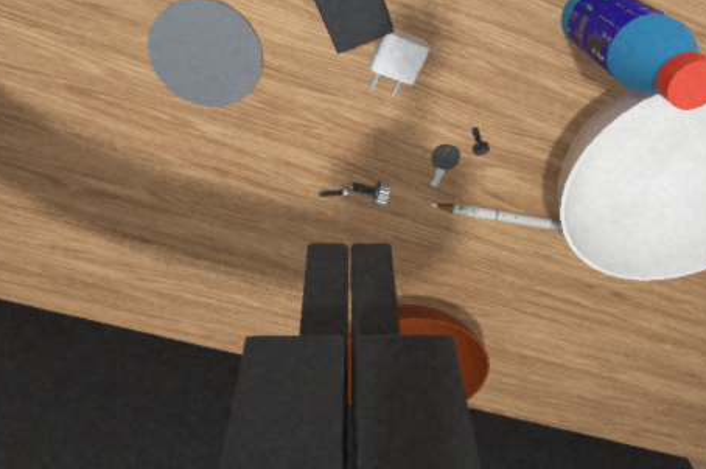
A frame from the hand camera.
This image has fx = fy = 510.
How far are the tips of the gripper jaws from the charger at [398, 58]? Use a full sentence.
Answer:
The separation between the fingertips and the charger at [398, 58] measures 27.0 centimetres.
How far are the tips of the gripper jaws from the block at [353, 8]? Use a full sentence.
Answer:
The separation between the fingertips and the block at [353, 8] measures 24.4 centimetres.
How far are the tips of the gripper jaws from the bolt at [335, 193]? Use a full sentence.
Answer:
The separation between the fingertips and the bolt at [335, 193] measures 32.9 centimetres.
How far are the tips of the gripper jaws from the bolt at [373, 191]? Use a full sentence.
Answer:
The separation between the fingertips and the bolt at [373, 191] measures 32.0 centimetres.
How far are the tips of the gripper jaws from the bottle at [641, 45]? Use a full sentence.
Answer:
The separation between the fingertips and the bottle at [641, 45] measures 25.2 centimetres.
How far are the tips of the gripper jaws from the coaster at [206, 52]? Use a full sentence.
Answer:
The separation between the fingertips and the coaster at [206, 52] measures 30.8 centimetres.
